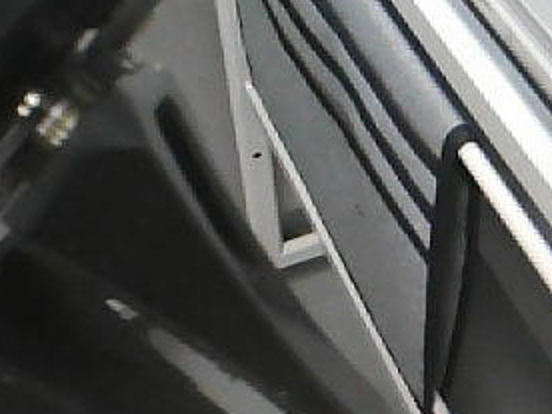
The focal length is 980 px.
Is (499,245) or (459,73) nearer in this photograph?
(459,73)

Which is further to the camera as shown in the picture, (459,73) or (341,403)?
(459,73)

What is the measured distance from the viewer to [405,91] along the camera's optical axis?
0.555 m

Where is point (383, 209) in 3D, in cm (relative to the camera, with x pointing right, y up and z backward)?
(7.1, -0.2, -66.2)

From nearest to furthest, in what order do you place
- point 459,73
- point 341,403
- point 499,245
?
point 341,403 < point 459,73 < point 499,245

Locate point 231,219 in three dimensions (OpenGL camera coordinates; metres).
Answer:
(-0.007, -0.002, -0.160)

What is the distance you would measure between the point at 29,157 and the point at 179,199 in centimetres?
2.3

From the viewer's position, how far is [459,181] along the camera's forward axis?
0.526 m

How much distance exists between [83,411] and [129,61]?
52 mm

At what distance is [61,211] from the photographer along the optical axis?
133mm

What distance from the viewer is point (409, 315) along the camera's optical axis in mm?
683

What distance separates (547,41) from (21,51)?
0.286 metres

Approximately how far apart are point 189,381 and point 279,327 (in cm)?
2.5

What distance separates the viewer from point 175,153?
15.3cm

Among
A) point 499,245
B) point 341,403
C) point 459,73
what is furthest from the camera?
point 499,245

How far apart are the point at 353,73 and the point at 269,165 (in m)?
0.573

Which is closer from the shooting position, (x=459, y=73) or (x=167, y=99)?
(x=167, y=99)

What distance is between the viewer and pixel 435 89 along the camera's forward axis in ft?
1.703

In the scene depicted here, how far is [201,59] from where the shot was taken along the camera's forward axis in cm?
108.3

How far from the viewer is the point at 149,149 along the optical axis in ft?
0.432

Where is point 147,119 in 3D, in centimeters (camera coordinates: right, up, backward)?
(-1.8, 1.2, -13.6)

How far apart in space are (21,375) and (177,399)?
0.089 ft

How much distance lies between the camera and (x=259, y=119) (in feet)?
3.484
